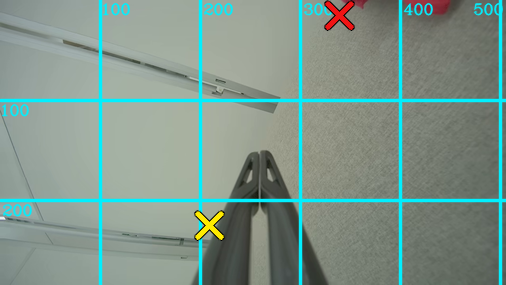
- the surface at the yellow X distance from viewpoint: 47 inches
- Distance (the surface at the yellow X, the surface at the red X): 48 inches
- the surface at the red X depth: 10 inches
